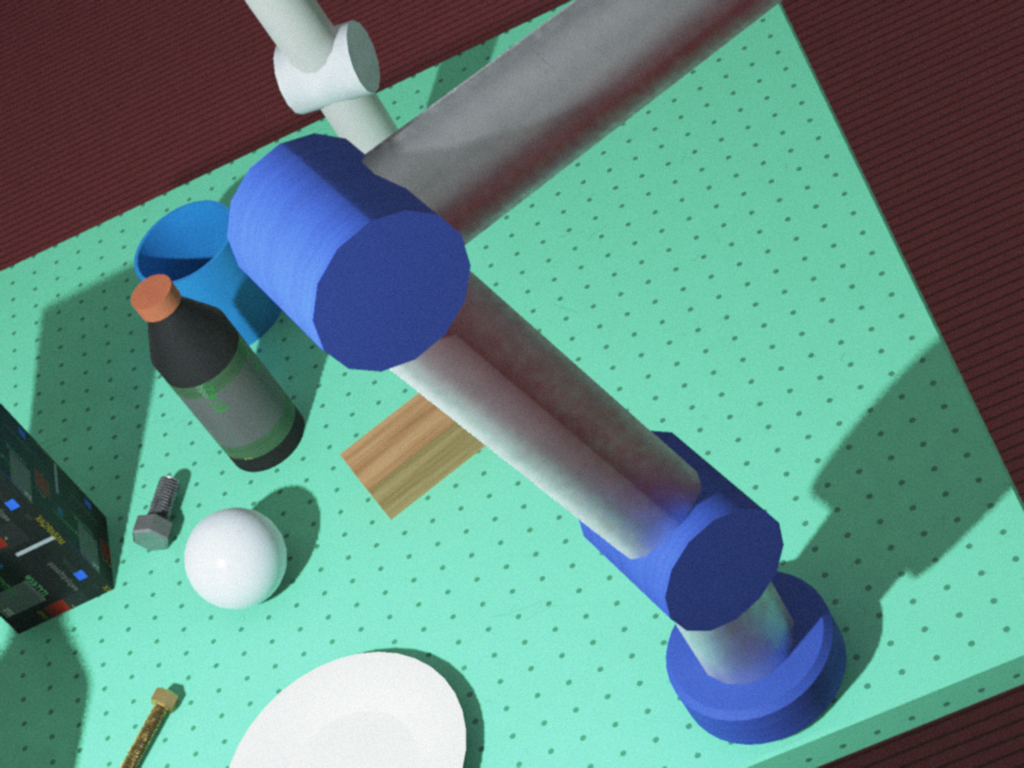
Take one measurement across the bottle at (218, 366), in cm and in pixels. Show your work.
Real size ≈ 5.8 cm
Endpoints: (179, 397), (247, 344)
Apparent size = √((247 − 179)² + (397 − 344)²) = 86 px
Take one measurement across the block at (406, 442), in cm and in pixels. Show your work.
Real size ≈ 5.5 cm
Endpoints: (387, 418), (437, 482)
Apparent size = √((437 − 387)² + (482 − 418)²) = 81 px
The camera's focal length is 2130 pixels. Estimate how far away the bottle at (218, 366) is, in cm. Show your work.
Depth = focal length × real size / apparent size = 2130 × 5.8 / 86 = 143.7 cm
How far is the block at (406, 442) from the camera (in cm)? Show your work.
Depth = focal length × real size / apparent size = 2130 × 5.5 / 81 = 144.6 cm
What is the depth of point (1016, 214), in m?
2.201
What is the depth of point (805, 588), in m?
1.200
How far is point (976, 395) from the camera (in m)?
2.076
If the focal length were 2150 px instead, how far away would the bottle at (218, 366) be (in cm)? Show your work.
Depth = focal length × real size / apparent size = 2150 × 5.8 / 86 = 145.0 cm
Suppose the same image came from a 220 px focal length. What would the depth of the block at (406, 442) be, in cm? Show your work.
Depth = focal length × real size / apparent size = 220 × 5.5 / 81 = 14.9 cm
